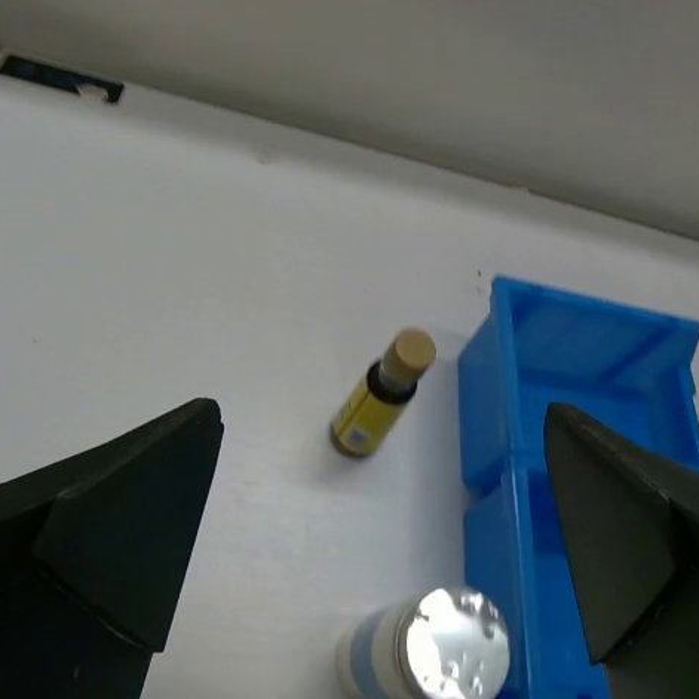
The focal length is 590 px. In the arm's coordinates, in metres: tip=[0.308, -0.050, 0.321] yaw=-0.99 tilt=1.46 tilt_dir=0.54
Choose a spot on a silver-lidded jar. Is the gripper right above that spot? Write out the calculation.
Silver-lidded jar: at (438, 646)
Where the gripper would land: (241, 603)
Offset right in the image ≈ 0.084 m
Offset up in the image ≈ -0.036 m
Image right, in the arm's axes = (cos(yaw), sin(yaw)) = (cos(-0.99), sin(-0.99)) = (0.549, -0.836)
Image up, in the arm's axes = (-sin(yaw), cos(yaw)) = (0.836, 0.549)
Move = offset right × image right + offset up × image up = 0.084 × (0.549, -0.836) + (-0.036) × (0.836, 0.549) = (0.016, -0.090) m
New position = tip + move = (0.308, -0.050) + (0.016, -0.090) = (0.324, -0.140) m
Length of the move = √(0.016² + (-0.090)²) = 0.091 m
Lined up (within 0.02 m)? 0.091 ≥ 0.02, so no
